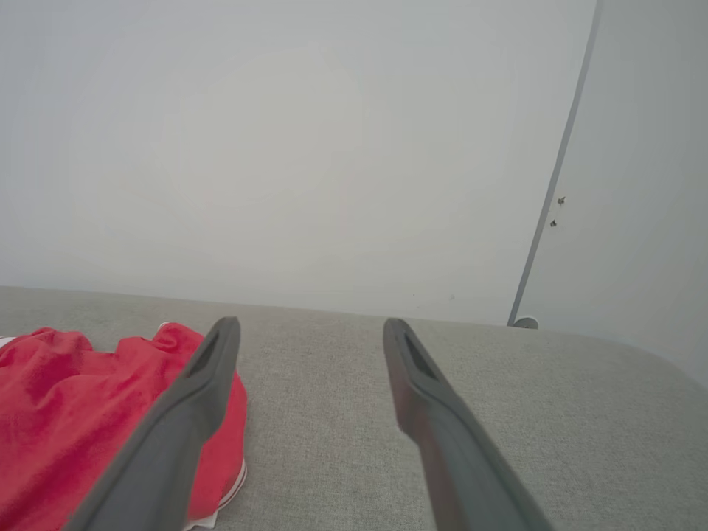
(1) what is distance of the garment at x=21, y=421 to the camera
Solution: 0.188 meters.
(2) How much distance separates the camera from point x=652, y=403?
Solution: 0.362 meters.
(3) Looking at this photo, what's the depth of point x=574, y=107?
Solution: 0.567 meters.
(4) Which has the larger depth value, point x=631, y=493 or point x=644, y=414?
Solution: Point x=644, y=414.
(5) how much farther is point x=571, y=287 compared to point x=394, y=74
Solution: 0.185 meters.
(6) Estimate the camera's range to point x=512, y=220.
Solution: 0.582 meters.
